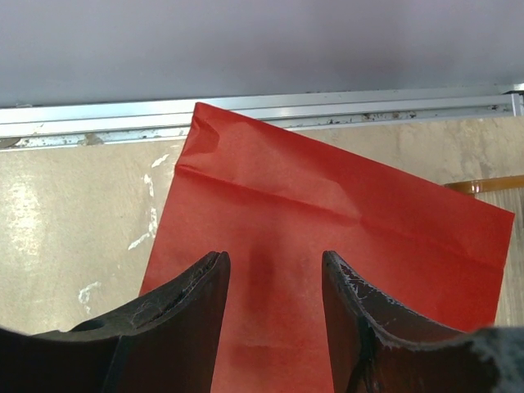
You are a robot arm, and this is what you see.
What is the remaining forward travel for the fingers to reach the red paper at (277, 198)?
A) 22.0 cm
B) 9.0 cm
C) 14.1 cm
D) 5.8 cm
D) 5.8 cm
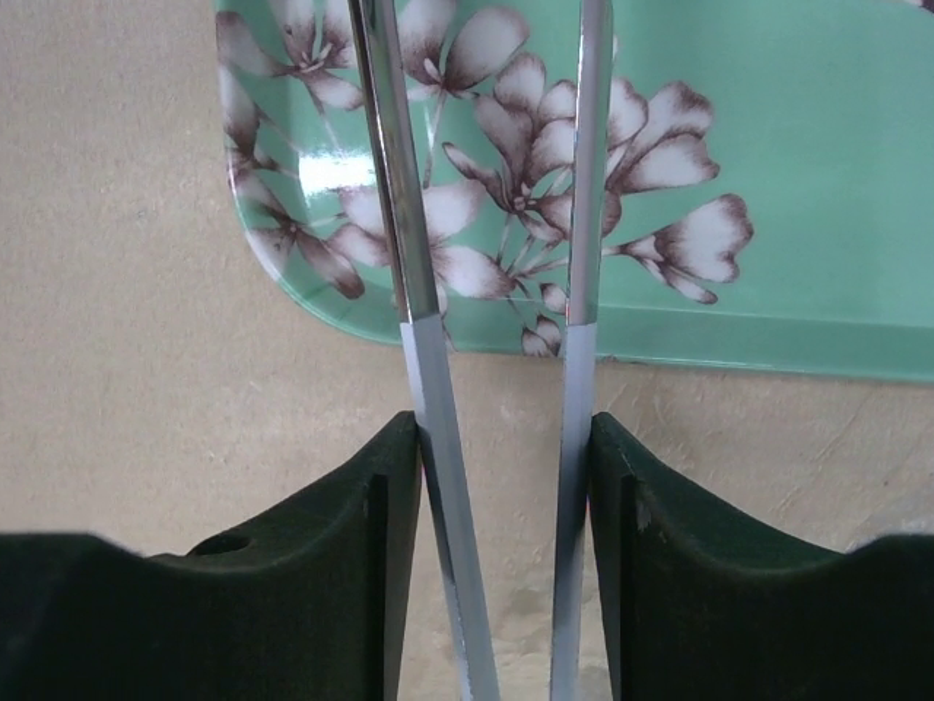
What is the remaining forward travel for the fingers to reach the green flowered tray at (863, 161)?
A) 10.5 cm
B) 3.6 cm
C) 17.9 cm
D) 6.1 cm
D) 6.1 cm
